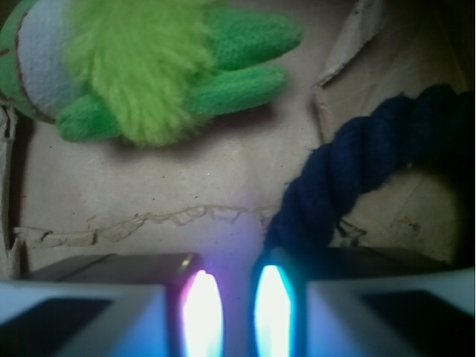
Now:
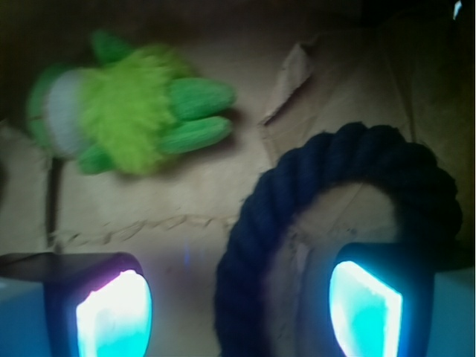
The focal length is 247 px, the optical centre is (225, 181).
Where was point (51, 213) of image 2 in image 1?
[12, 202]
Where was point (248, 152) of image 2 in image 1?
[290, 125]
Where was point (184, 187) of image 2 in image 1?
[204, 168]
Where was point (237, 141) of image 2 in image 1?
[277, 112]
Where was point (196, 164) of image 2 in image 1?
[221, 139]
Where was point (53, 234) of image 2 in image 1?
[17, 230]
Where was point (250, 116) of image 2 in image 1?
[294, 81]
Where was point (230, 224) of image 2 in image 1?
[265, 217]
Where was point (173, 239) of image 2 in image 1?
[189, 240]
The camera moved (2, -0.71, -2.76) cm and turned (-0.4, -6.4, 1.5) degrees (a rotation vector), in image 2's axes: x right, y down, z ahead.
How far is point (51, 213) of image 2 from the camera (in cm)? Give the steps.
Match in image 1: (12, 202)
Lens distortion: too large to triangulate
Depth by eye ≈ 11.0 cm
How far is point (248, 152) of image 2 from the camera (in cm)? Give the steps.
Match in image 1: (290, 125)
Lens distortion: small
Without the rotation = (290, 125) rotated by (0.4, 6.4, -1.5) degrees = (319, 119)
Disparity in x = 319 - 248 = 71 px
Pixels from centre = 319 - 225 = 94 px
Depth = (focal length · move right - pixels from centre · move ahead) / disparity = (247 · 2 - 94 · (-2.76)) / 71 = (494 - (-259.44)) / 71 = 753.44 / 71 = 10.6 cm
